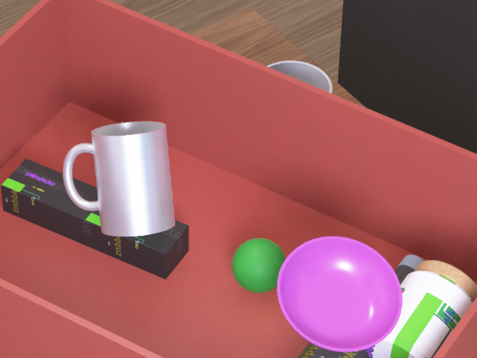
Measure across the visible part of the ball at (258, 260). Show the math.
Actual span ≈ 5.5 cm
Opposite edges: (249, 290), (265, 239)
Apparent span = √((265 - 249)² + (290 - 239)²) = 53 px
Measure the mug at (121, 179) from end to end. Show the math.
Actual span ≈ 11.4 cm
Opposite edges: (64, 185), (170, 175)
Apparent span = √((170 - 64)² + (185 - 175)²) = 106 px
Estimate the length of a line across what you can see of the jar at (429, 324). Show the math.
Actual span ≈ 5.2 cm
Opposite edges: (403, 305), (447, 337)
Apparent span = √((447 - 403)² + (337 - 305)²) = 54 px
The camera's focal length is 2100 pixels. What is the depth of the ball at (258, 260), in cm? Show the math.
Distance from the camera = focal length · actual span / apparent span = 2100 · 5.5 / 53 = 217.9 cm
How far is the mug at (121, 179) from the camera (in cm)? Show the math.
Distance from the camera = focal length · actual span / apparent span = 2100 · 11.4 / 106 = 225.8 cm
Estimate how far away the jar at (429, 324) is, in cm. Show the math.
Distance from the camera = focal length · actual span / apparent span = 2100 · 5.2 / 54 = 202.2 cm
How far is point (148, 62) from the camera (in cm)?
227.1
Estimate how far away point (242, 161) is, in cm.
228.7
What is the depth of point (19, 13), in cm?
373.4
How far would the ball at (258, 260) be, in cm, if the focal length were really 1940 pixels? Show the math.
Distance from the camera = focal length · actual span / apparent span = 1940 · 5.5 / 53 = 201.3 cm
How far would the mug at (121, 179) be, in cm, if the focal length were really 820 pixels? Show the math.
Distance from the camera = focal length · actual span / apparent span = 820 · 11.4 / 106 = 88.2 cm
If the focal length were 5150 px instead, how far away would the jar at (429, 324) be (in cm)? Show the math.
Distance from the camera = focal length · actual span / apparent span = 5150 · 5.2 / 54 = 495.9 cm
